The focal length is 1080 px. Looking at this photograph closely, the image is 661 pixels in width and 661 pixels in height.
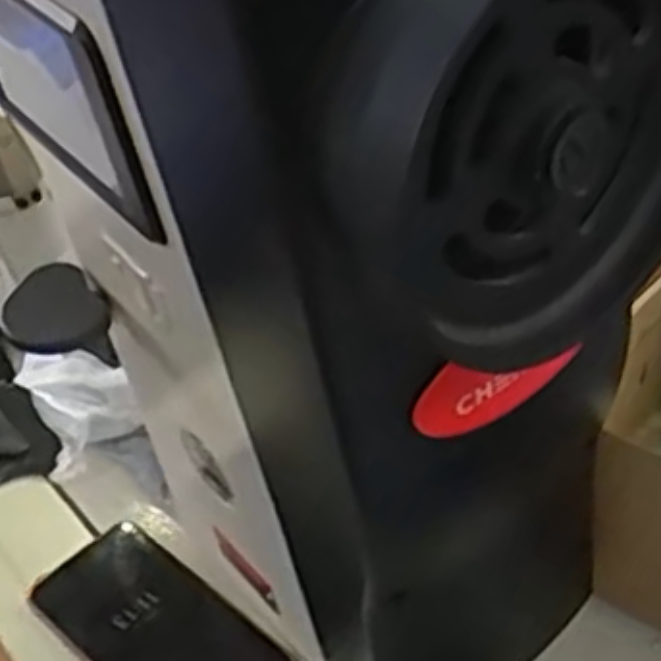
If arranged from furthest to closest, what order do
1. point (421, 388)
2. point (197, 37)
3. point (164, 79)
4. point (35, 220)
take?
point (35, 220) → point (421, 388) → point (164, 79) → point (197, 37)

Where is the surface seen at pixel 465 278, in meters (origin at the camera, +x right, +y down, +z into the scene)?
(0.033, -0.013, 0.267)

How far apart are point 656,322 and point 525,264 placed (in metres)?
0.366

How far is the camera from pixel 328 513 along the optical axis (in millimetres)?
412

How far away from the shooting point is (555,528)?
495 mm

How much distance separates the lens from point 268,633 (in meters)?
0.564

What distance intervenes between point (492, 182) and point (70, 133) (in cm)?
18.6

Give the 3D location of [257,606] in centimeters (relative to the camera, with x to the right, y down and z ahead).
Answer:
(-3.9, 14.7, 56.7)

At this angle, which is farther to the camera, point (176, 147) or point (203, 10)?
point (176, 147)

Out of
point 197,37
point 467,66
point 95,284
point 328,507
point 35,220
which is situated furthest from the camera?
point 35,220

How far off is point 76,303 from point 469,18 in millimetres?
289

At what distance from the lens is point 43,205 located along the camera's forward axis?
72.6cm

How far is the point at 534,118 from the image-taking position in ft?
0.825

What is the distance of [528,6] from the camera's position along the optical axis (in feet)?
0.769

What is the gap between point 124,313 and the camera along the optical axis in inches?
18.83

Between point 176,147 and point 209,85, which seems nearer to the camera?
point 209,85

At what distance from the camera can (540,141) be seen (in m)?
0.255

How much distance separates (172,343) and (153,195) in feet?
0.344

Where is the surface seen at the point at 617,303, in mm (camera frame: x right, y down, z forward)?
(79, -7, 297)

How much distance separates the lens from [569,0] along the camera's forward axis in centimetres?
24.5

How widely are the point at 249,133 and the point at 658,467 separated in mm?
305

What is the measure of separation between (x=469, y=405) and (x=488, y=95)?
13.7 cm

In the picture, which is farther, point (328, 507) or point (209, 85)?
point (328, 507)
